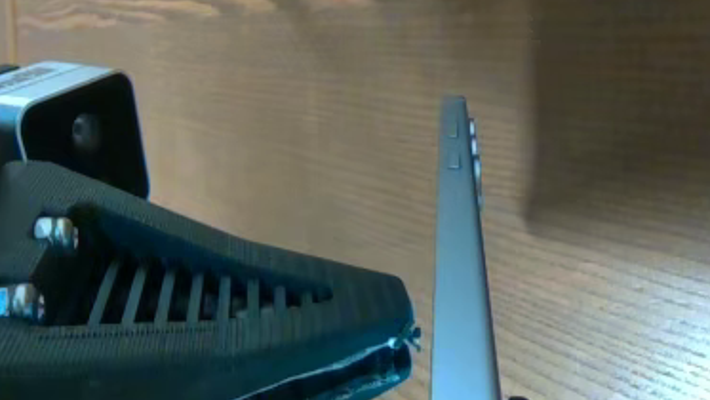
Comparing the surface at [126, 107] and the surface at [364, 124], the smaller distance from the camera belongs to the surface at [126, 107].
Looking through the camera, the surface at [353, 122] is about 0.29 meters away.
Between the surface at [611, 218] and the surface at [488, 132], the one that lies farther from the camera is the surface at [488, 132].
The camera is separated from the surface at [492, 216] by 0.23 meters.
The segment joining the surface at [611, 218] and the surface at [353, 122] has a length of 0.14 meters.
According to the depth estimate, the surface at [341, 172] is 0.30 meters from the camera.
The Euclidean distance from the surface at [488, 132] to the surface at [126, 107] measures 0.12 meters.
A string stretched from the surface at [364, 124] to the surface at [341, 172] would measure 0.03 meters.
